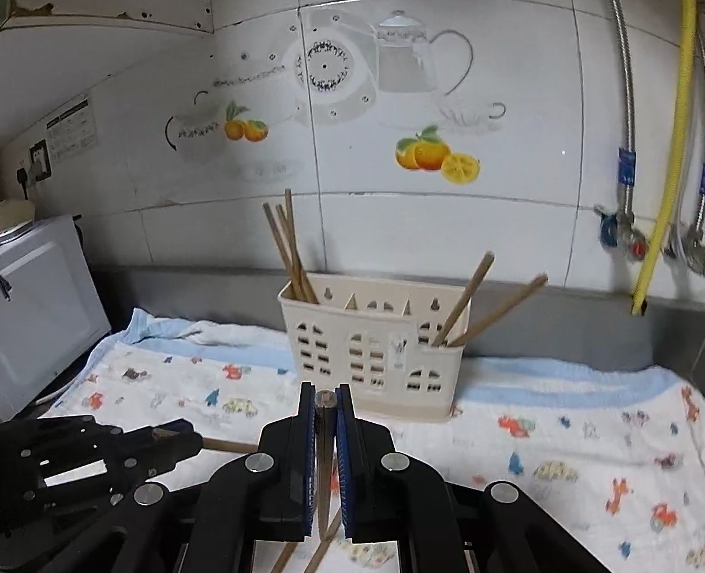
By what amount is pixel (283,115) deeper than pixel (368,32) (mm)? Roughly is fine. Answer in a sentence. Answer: Along the depth axis, pixel (283,115) lies beyond pixel (368,32) by 69 millimetres.
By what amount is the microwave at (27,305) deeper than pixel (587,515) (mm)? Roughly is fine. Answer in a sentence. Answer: Along the depth axis, the microwave at (27,305) lies beyond pixel (587,515) by 143 millimetres.
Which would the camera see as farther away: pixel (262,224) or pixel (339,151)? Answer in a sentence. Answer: Of the pair pixel (262,224) and pixel (339,151), the one farther out is pixel (262,224).
